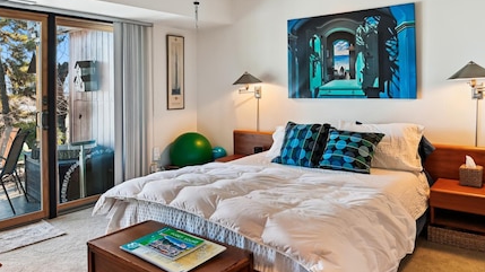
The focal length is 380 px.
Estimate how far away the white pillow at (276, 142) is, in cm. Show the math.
Opposite edges: (282, 125), (270, 160)
Actual size ≈ 38.5 cm
Size in the image = sqrt((282 - 270)^2 + (160 - 125)^2) = 37 px
Distance from the camera = focal length * actual size / size in the image = 380 * 38.5 / 37 = 395.4 cm
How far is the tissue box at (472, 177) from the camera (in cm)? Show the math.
Opposite edges: (458, 176), (483, 176)
Actual size ≈ 20.4 cm
Size in the image = 483 - 458 = 25 px
Distance from the camera = focal length * actual size / size in the image = 380 * 20.4 / 25 = 310.1 cm
